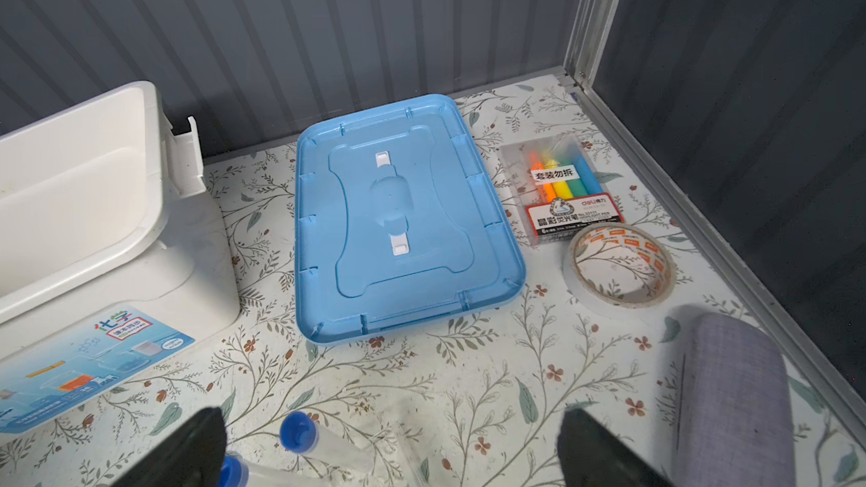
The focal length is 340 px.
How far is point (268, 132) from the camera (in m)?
0.581
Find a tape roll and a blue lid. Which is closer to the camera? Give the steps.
Tape roll: at (620, 268), depth ≈ 34.8 cm
Blue lid: at (405, 242), depth ≈ 40.0 cm
Comparison: 34.8 < 40.0
Answer: tape roll
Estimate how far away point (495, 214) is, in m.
0.403
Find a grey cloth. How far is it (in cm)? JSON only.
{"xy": [732, 462], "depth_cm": 22.5}
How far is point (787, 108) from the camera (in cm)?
30.4
